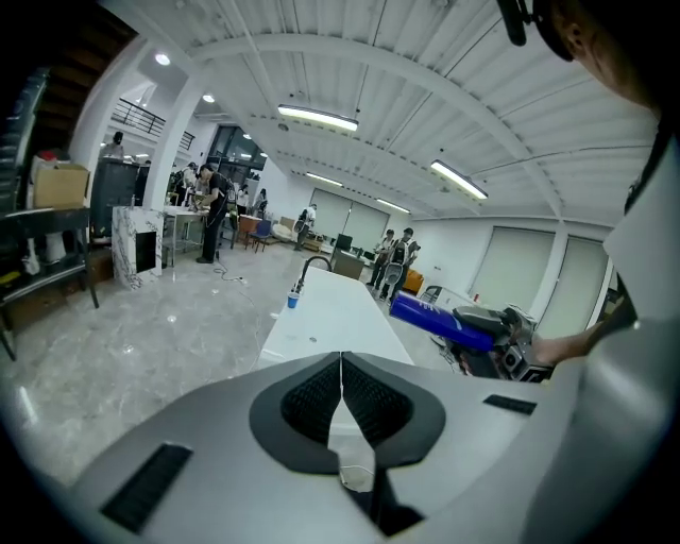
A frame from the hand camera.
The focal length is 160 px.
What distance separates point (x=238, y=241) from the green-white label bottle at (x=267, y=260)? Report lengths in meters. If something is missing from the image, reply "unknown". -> unknown
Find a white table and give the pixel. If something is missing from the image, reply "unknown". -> (x=329, y=318)
